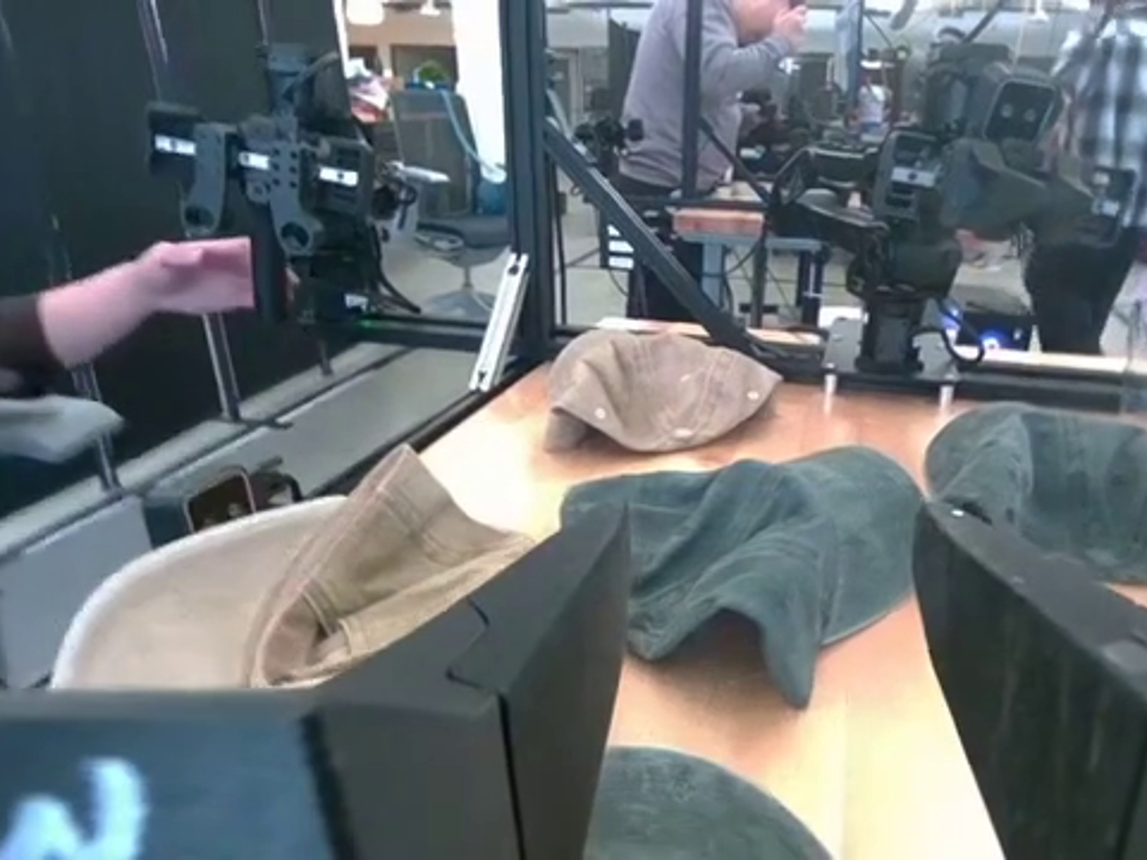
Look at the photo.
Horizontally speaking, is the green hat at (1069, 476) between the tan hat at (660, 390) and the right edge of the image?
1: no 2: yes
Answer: 2
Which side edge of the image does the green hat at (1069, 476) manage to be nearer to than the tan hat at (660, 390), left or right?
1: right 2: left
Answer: 1
